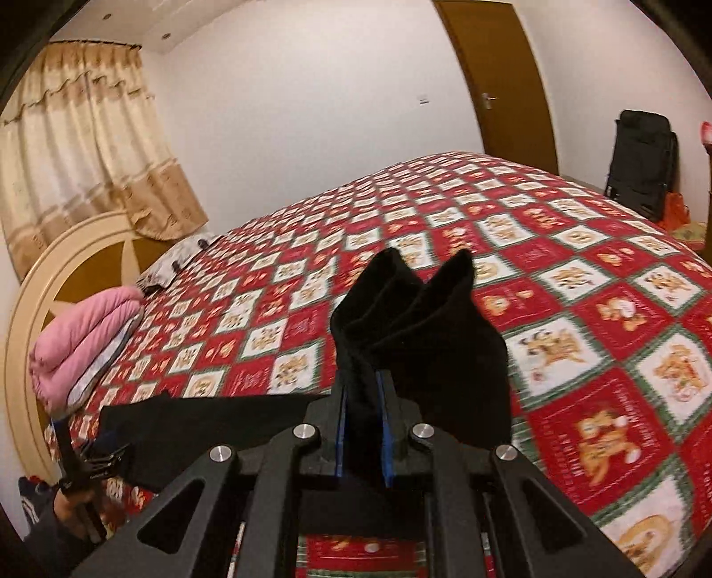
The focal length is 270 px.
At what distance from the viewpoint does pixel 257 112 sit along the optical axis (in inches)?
69.64

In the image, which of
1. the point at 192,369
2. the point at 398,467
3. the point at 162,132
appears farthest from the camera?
the point at 162,132

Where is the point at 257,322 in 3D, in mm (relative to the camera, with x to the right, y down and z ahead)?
(-188, 31, 486)

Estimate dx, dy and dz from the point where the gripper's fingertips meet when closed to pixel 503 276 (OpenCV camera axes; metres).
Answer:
(0.194, -0.076, 0.202)

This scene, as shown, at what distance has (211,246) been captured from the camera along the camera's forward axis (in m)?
1.331

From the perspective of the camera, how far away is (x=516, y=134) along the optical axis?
186.2 cm

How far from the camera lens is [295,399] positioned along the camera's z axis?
0.893 feet

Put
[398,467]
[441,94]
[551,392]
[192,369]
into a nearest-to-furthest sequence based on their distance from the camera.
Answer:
[398,467] → [551,392] → [192,369] → [441,94]

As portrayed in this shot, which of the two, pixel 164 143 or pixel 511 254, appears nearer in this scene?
pixel 511 254

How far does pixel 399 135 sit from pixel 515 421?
7.797 feet

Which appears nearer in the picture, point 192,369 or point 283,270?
point 192,369

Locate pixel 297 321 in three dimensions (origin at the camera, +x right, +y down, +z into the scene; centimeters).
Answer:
(-10.1, 2.6, 44.5)

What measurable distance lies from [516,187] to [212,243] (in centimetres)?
147.4

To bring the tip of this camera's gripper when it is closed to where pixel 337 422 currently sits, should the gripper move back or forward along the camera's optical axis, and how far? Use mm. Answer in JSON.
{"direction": "back", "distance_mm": 46}

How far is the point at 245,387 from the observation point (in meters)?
0.350

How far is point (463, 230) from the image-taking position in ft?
1.632

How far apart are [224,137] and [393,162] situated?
59.54 inches

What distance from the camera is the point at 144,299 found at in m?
1.004

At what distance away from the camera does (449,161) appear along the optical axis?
40.12 inches

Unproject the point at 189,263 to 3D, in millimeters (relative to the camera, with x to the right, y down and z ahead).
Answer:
(-858, -215, 1183)

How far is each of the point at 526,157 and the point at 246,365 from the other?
285.2 centimetres

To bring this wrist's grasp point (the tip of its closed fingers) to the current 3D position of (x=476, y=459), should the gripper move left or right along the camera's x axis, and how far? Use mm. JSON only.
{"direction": "right", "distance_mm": 33}

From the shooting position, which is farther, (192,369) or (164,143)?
(164,143)

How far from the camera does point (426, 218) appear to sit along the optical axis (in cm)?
59.1

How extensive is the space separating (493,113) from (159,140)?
2.739 metres

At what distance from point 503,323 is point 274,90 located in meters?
2.465

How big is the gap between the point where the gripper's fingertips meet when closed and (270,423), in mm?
182
